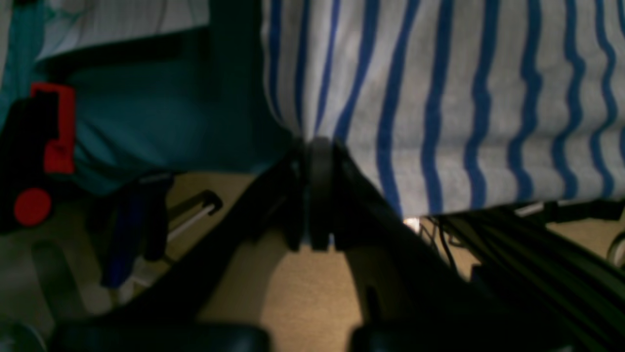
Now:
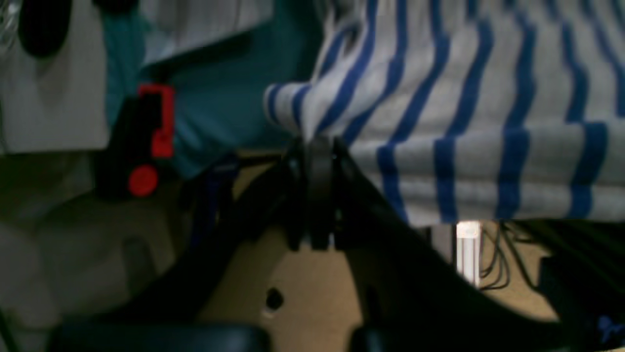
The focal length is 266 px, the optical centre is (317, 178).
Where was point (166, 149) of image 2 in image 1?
[65, 163]
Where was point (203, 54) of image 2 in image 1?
[116, 51]
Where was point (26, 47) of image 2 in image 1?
out of view
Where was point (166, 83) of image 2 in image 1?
[65, 83]
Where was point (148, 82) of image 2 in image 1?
[42, 81]
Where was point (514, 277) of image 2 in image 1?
hidden
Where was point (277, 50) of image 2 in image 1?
[210, 59]
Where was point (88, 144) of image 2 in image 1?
out of view
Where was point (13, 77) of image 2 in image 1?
out of view
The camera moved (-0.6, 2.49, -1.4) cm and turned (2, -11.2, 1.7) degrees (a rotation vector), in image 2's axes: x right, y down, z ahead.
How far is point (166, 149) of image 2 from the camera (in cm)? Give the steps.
In image 1: (65, 163)
Lens distortion: small
Corrected for the turn = (65, 163) rotated by (-2, 11.2, -1.7) degrees = (149, 180)
Shift in y = 180 - 149 = 31 px
Pixels from centre = 180 - 178 = 2 px
Depth = (focal length · move down - pixels from centre · move ahead) / shift = (266 · 2.49 - 2 · (-1.4)) / 31 = (662.34 - (-2.8)) / 31 = 665.14 / 31 = 21.5 cm
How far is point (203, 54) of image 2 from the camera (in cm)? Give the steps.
In image 1: (116, 51)
Lens distortion: small
Corrected for the turn = (116, 51) rotated by (-2, 11.2, -1.7) degrees = (187, 80)
Shift in y = 80 - 54 = 26 px
Pixels from centre = 80 - 178 = -98 px
Depth = (focal length · move down - pixels from centre · move ahead) / shift = (266 · 2.49 - (-98) · (-1.4)) / 26 = (662.34 - 137.2) / 26 = 525.14 / 26 = 20.2 cm
